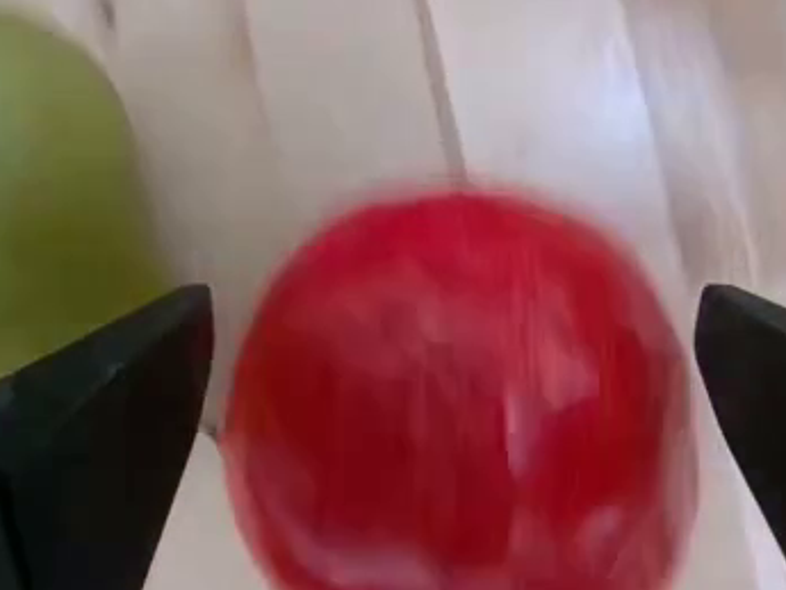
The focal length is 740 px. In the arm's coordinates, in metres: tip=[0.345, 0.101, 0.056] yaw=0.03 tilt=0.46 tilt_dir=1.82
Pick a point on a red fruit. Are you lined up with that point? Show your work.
Red fruit: at (463, 392)
Spot straight below the gripper: (461, 317)
Error right in the picture ~ 0.001 m
Error up in the picture ~ -0.011 m
Picture right, in the arm's axes = (cos(yaw), sin(yaw)) = (cos(0.03), sin(0.03)) = (1.000, 0.030)
Picture up, in the arm's axes = (-sin(yaw), cos(yaw)) = (-0.030, 1.000)
Move = error right * picture right + error up * picture up = 0.001 * (1.000, 0.030) + (-0.011) * (-0.030, 1.000) = (0.001, -0.011) m
New position = tip + move = (0.345, 0.101) + (0.001, -0.011) = (0.346, 0.090) m
Length of the move = sqrt(0.001**2 + (-0.011)**2) = 0.011 m
Lined up (within 0.02 m)? 0.011 < 0.02, so yes
